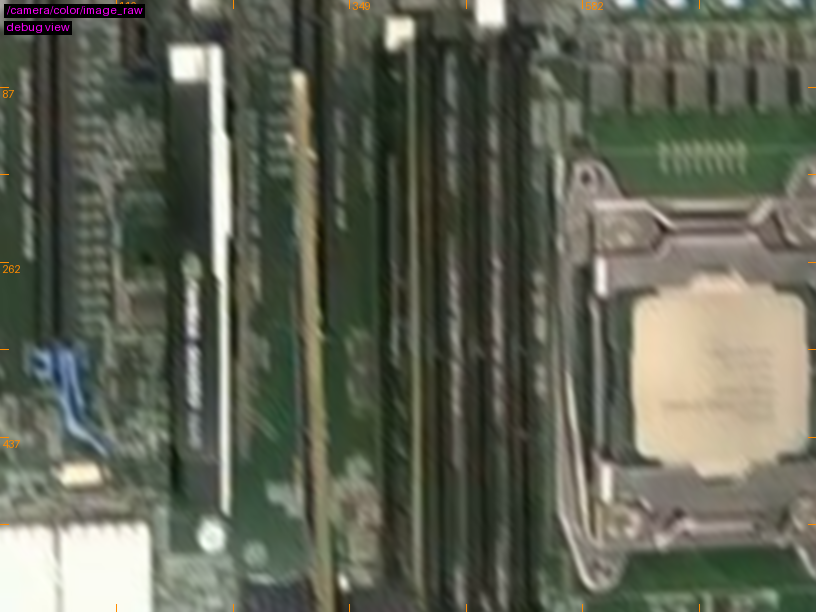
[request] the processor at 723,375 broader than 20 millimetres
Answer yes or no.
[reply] yes
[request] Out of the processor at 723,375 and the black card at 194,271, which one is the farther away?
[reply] the processor
